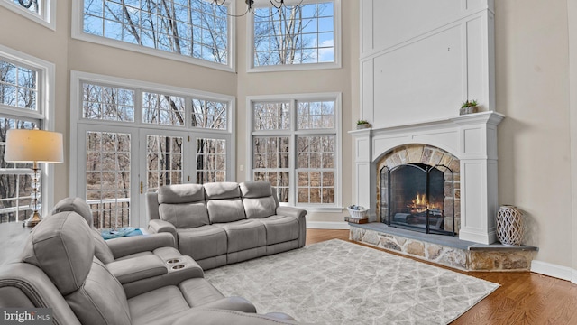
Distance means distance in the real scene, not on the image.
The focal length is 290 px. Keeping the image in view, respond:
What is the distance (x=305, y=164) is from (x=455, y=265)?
3.17 meters

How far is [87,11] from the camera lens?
15.0ft

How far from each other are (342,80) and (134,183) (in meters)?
4.23

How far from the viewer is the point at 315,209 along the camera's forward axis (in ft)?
18.8

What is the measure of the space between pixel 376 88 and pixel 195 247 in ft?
12.6

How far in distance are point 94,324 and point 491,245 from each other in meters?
3.97

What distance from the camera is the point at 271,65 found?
5984mm

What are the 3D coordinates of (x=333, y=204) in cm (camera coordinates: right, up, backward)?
(89, -83, -575)

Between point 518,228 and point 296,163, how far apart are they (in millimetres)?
3671

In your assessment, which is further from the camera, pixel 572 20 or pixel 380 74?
pixel 380 74

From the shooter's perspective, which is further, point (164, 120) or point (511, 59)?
point (164, 120)

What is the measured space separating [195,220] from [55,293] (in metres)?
2.93

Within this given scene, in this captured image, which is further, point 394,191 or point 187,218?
point 394,191

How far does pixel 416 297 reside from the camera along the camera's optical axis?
2709 mm

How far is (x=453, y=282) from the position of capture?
10.00ft

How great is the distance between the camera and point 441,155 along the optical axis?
4.15 meters

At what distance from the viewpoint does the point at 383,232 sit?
438cm

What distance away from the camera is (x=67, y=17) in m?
4.30

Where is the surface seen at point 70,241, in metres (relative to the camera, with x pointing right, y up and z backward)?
(-0.86, -0.31, -1.14)

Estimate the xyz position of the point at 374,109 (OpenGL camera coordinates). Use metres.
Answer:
(1.51, 0.92, -5.05)

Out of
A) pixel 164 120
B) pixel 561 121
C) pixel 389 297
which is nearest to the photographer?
pixel 389 297

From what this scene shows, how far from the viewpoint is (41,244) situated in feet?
3.42

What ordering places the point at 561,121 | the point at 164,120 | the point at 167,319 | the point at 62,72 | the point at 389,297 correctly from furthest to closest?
the point at 164,120
the point at 62,72
the point at 561,121
the point at 389,297
the point at 167,319
